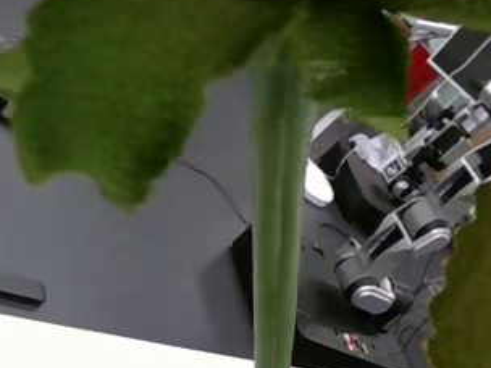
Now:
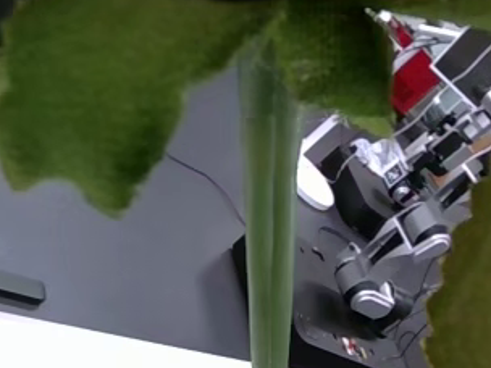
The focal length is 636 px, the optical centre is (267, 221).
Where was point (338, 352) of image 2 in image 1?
[339, 348]
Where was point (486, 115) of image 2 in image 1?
[485, 108]
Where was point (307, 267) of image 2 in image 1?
[308, 263]
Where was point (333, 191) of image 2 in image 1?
[332, 187]
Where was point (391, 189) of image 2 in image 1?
[390, 184]
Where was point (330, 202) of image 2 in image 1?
[329, 198]
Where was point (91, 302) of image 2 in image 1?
[91, 302]
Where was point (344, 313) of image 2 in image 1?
[345, 309]
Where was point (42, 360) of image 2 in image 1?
[40, 361]
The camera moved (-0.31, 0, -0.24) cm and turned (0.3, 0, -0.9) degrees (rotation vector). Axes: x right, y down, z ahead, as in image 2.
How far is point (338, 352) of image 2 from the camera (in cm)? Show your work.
Same point in image 1: (339, 348)
Lens distortion: small
Corrected for the turn = (339, 348) rotated by (-0.3, 0, 0.9) degrees = (337, 353)
Shift in x = 337 - 338 = -1 px, too small to triangulate
Depth by eye ≈ 223.9 cm
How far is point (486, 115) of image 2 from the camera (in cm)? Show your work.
Same point in image 1: (485, 108)
Lens distortion: small
Corrected for the turn = (485, 108) rotated by (-0.3, 0, 0.9) degrees = (487, 115)
Shift in x = 487 - 486 = 1 px, too small to triangulate
Depth by eye ≈ 239.1 cm
